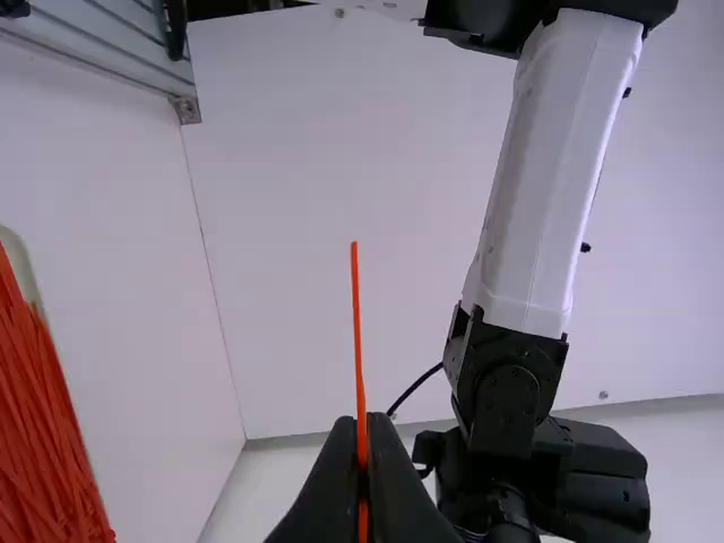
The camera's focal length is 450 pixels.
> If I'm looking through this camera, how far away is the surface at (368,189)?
About 78.0 cm.
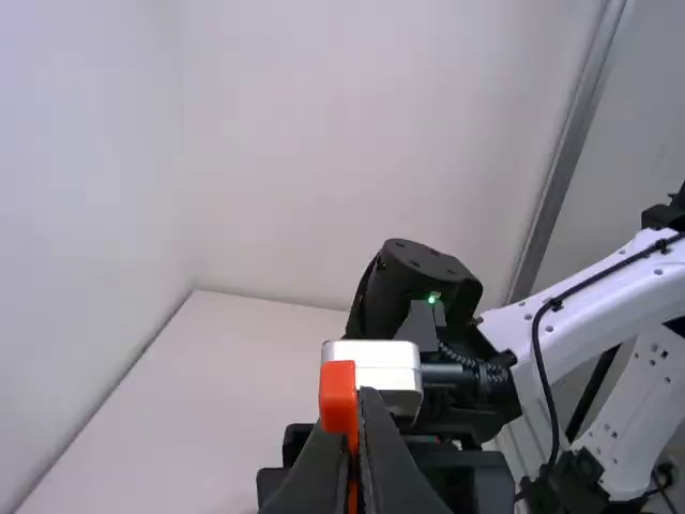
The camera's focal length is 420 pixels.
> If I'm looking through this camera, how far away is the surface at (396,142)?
About 87.7 cm.
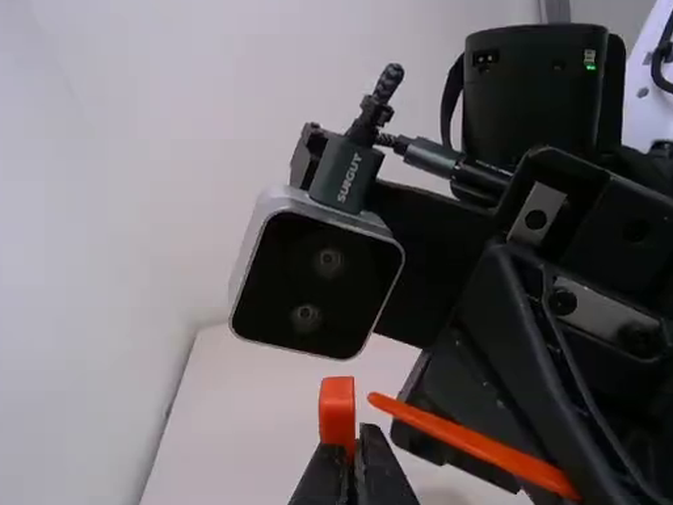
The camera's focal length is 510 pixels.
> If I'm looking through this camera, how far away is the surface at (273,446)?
About 66.7 cm.
